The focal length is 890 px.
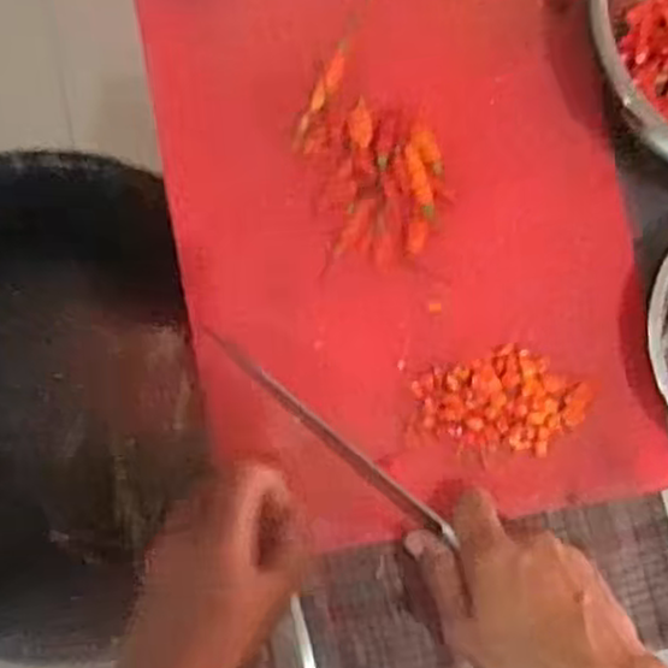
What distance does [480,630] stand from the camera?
44.9cm

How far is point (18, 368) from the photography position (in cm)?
90.1

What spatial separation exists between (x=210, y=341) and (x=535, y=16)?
30.0cm

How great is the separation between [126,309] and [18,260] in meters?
0.112

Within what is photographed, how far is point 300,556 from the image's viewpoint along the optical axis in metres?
0.508

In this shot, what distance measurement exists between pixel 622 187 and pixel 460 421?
0.191 meters

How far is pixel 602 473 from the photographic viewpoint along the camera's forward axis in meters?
0.554

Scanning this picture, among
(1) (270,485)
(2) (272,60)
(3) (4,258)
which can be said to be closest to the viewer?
(1) (270,485)

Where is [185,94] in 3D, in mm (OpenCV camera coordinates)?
(-92, -147, 592)

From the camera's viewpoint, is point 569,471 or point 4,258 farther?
point 4,258

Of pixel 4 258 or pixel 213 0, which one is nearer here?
pixel 213 0

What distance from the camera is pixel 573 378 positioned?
559mm

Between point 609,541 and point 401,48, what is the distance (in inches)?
13.63

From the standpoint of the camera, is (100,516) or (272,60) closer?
(272,60)

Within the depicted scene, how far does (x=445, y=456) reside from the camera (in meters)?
0.548

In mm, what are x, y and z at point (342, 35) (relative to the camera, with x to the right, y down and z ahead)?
(6, -187, 605)

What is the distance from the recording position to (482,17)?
24.04 inches

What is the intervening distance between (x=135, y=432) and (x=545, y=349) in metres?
0.516

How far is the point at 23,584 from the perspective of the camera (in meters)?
0.865

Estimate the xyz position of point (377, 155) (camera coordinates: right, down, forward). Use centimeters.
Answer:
(2.8, -11.0, 58.7)

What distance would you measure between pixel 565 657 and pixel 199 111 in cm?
39.6

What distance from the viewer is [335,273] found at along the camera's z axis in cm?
57.7

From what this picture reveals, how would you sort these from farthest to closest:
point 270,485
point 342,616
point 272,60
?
point 272,60 → point 342,616 → point 270,485
